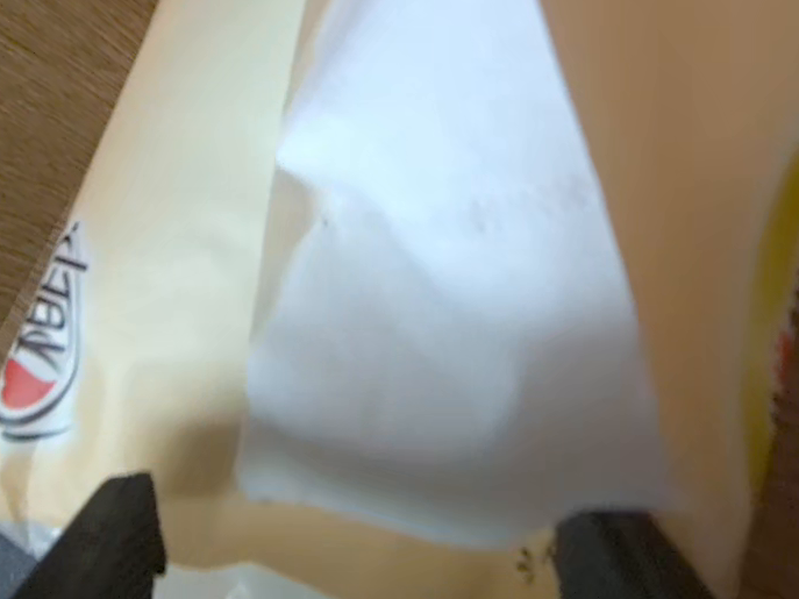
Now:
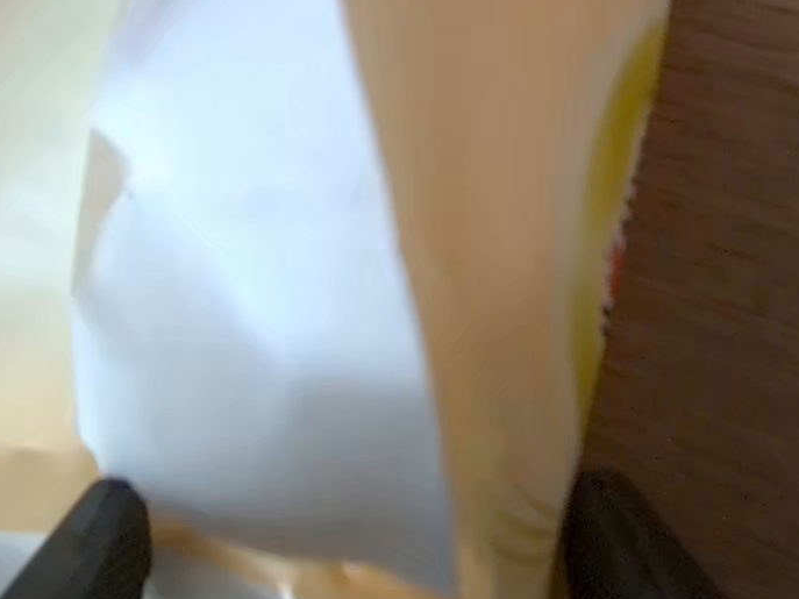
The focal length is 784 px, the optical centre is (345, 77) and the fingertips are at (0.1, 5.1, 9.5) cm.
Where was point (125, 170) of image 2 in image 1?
[313, 197]
